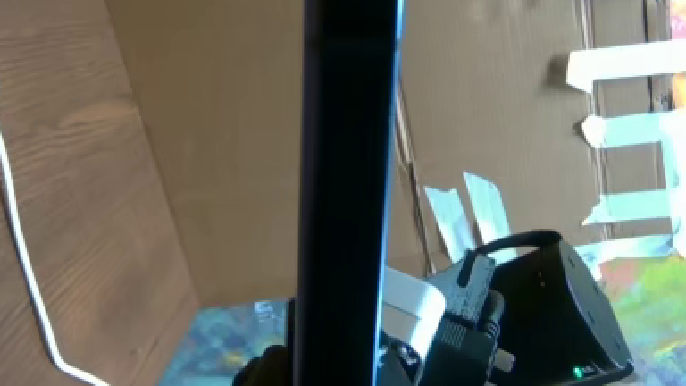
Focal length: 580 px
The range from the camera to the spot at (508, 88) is 37.4 inches.
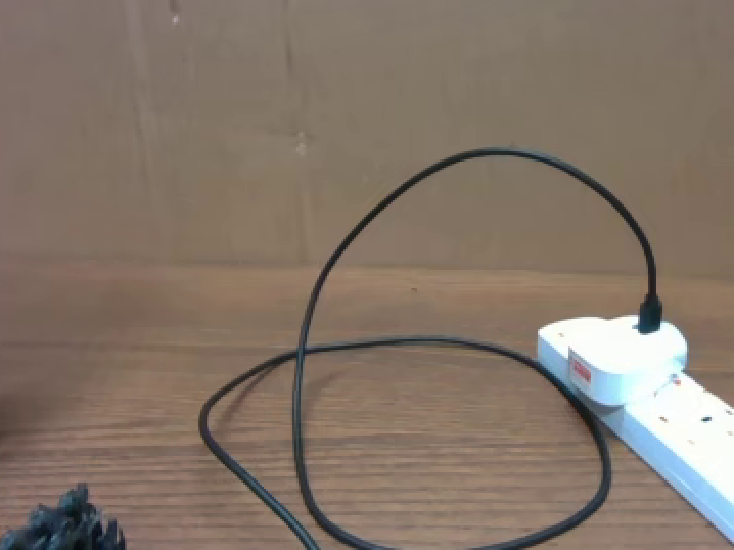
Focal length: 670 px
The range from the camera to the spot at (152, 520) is 14.2 inches.
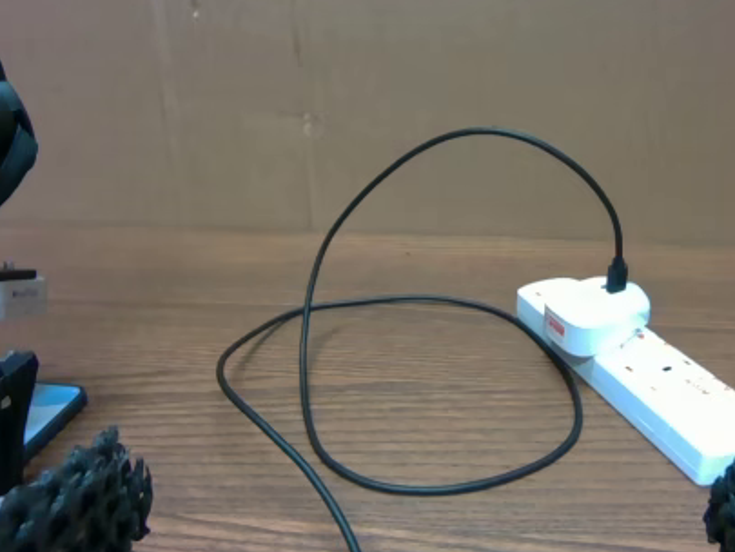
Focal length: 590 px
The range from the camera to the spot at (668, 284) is 20.0 inches.
